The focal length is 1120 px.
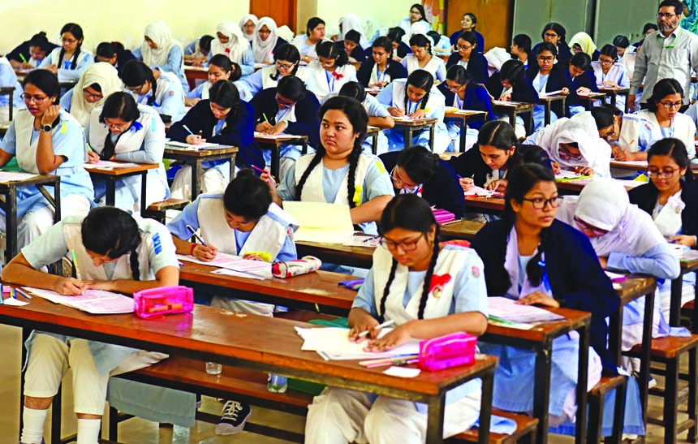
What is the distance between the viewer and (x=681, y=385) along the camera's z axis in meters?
4.62

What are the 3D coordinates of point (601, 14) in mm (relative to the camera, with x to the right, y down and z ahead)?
(4374, -3595, 19422)

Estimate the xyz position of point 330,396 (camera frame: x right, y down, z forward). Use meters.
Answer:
(-0.05, 0.46, 2.96)

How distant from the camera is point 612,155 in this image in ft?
22.9

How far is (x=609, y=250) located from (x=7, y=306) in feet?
6.75

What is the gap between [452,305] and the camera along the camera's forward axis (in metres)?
3.05

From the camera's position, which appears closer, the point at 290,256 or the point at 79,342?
the point at 79,342

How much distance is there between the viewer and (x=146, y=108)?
6.41 meters

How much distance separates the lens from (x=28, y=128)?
5.69 metres

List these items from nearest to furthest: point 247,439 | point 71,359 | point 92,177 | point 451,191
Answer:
point 71,359 → point 247,439 → point 451,191 → point 92,177

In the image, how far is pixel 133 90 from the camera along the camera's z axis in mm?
7555

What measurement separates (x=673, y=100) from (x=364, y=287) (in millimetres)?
4072

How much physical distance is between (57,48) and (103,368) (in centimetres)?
923

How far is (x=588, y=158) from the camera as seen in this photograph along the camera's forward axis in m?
6.17

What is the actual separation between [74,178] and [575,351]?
320cm

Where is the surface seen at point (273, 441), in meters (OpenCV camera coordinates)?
(-0.26, 0.76, 3.90)

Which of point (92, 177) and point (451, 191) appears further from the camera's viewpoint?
point (92, 177)

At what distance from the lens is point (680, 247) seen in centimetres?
416

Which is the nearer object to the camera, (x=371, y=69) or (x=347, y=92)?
(x=347, y=92)

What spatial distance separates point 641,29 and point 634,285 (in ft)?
54.9

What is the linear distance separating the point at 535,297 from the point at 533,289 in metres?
0.18

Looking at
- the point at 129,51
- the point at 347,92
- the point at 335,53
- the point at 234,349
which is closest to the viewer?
the point at 234,349

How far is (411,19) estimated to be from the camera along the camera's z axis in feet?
60.8
